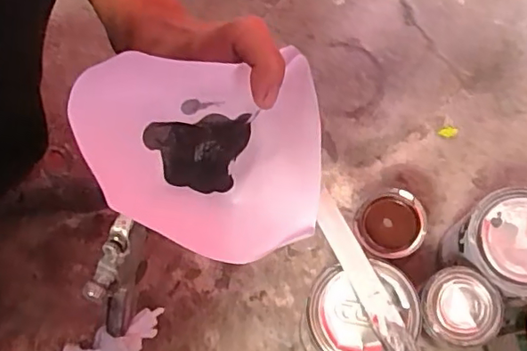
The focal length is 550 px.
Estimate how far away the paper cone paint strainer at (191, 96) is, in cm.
27.7
